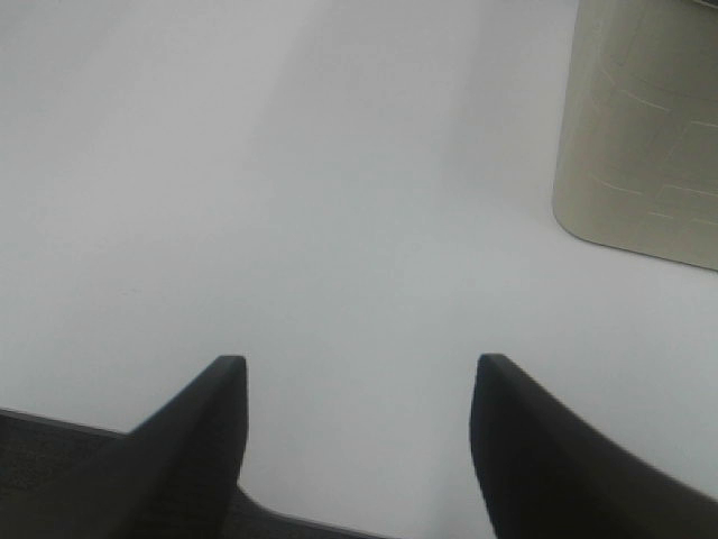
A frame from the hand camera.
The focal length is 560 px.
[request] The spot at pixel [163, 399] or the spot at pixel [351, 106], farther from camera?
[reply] The spot at pixel [351, 106].
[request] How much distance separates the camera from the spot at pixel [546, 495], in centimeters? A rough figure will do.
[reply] Roughly 8 cm.
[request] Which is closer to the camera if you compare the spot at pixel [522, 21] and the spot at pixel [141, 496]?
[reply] The spot at pixel [141, 496].
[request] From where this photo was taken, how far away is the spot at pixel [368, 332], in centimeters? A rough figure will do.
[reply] Roughly 37 cm.
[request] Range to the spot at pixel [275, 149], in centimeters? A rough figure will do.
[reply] Roughly 46 cm.
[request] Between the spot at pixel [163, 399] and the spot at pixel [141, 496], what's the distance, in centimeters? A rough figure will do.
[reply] Roughly 29 cm.
